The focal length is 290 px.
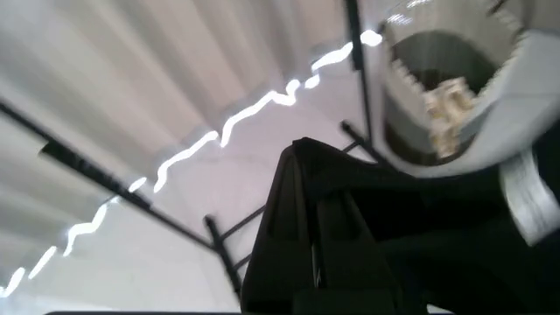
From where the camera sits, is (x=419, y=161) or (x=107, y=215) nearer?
(x=419, y=161)

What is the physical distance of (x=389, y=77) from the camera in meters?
0.829

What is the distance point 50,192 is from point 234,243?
0.861m

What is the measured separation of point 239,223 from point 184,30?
2.641ft

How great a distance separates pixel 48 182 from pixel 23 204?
12.1cm

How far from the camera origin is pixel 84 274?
49.32 inches

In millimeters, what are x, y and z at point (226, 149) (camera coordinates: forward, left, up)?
(1427, 266, 51)

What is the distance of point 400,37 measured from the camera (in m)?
1.014

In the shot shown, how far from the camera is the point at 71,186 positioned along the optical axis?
1.301m

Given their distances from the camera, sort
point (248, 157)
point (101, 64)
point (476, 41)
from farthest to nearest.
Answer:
point (248, 157), point (101, 64), point (476, 41)

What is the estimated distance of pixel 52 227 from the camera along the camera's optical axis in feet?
4.325

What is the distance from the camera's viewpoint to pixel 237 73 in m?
1.353

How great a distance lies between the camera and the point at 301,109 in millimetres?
1423

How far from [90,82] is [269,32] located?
0.754m

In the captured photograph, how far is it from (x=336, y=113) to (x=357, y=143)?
0.732ft

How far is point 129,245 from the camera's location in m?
1.273

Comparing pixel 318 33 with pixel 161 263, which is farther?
pixel 318 33

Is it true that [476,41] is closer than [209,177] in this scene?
Yes

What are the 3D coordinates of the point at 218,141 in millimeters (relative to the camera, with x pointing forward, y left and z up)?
(1473, 316, 94)

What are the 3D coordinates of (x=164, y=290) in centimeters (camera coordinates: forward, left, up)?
(110.3, 44.7, -51.2)

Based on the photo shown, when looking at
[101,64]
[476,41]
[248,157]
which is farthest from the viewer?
[248,157]

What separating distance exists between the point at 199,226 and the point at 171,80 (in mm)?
638

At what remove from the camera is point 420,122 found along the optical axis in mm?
781
